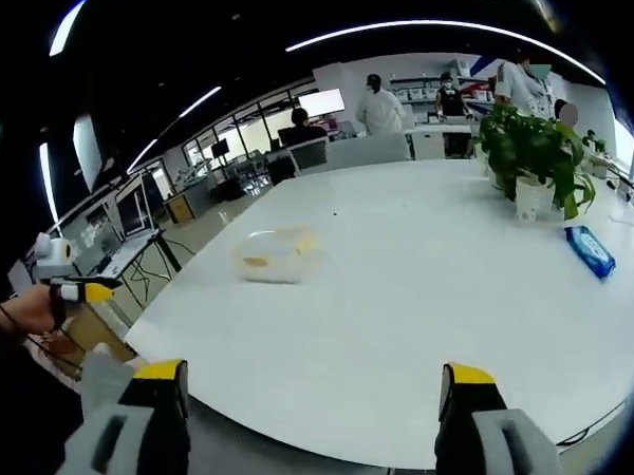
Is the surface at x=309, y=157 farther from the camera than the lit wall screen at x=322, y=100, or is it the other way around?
The lit wall screen at x=322, y=100.
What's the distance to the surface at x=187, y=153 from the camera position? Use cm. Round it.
Approximately 508 cm.
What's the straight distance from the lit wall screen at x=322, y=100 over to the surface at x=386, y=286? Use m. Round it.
Approximately 2.93 m.
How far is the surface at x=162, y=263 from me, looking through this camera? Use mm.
Approximately 2696 mm.
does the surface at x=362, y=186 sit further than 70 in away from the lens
No.
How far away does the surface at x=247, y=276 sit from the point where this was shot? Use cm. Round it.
Approximately 49 cm.
